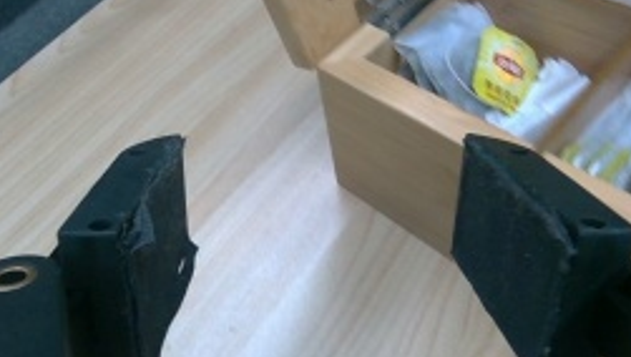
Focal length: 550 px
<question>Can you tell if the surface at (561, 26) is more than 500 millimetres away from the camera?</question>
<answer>no</answer>
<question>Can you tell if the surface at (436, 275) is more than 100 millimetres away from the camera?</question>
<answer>yes</answer>
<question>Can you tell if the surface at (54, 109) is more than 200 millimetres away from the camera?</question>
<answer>yes</answer>
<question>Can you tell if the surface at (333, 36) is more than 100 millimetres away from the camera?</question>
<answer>yes</answer>
